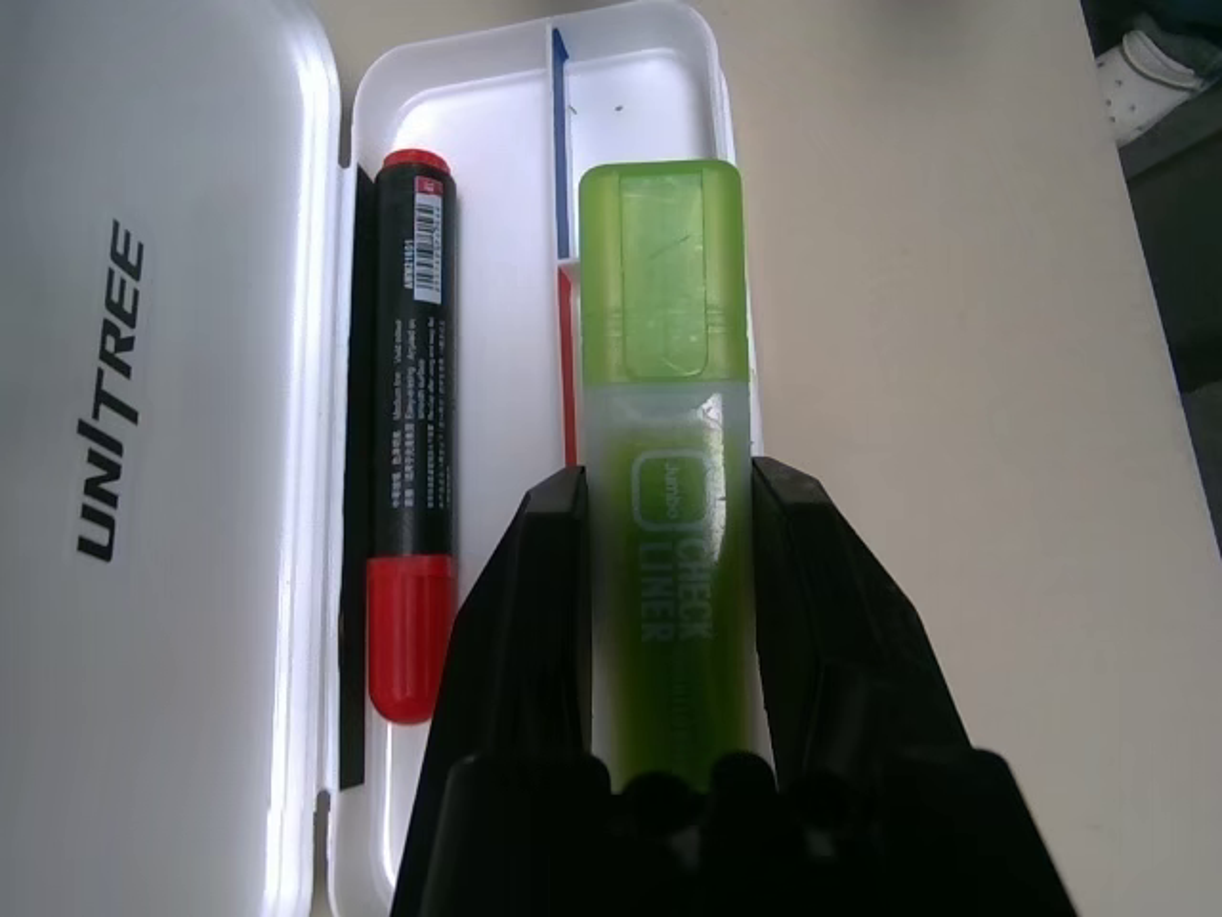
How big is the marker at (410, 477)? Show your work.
True span ≈ 12.4 cm
Endpoints: (409, 723), (412, 150)
Span in the image = sqrt((412 - 409)^2 + (723 - 150)^2) = 573 px
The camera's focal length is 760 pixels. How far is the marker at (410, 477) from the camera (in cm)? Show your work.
Depth = focal length * true span / span in the image = 760 * 12.4 / 573 = 16.4 cm
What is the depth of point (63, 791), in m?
0.102
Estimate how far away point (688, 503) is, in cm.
10.9
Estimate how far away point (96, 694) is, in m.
0.109
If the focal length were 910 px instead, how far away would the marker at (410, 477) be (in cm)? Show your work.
Depth = focal length * true span / span in the image = 910 * 12.4 / 573 = 19.7 cm
